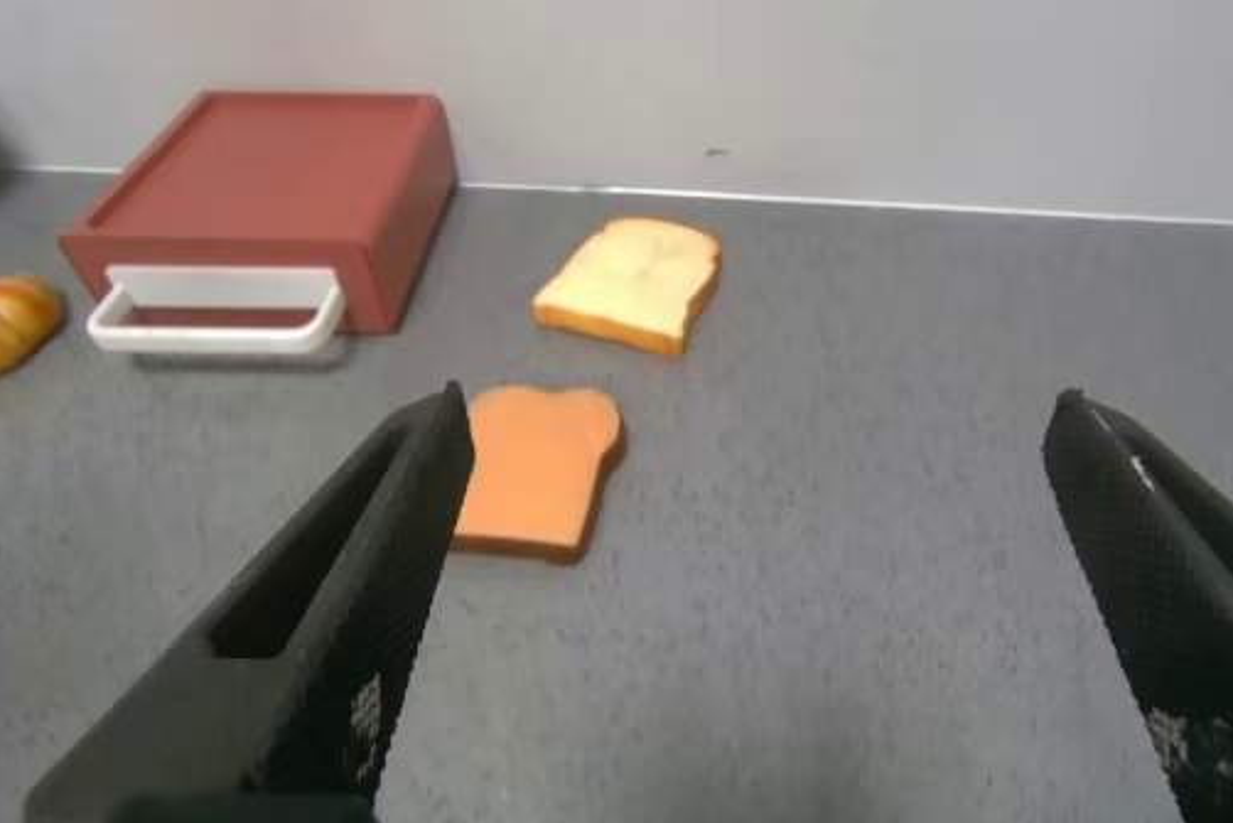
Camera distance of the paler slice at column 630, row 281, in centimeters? I'd estimate 51.2 cm.
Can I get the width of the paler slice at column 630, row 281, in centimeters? Something like 9.4 cm.
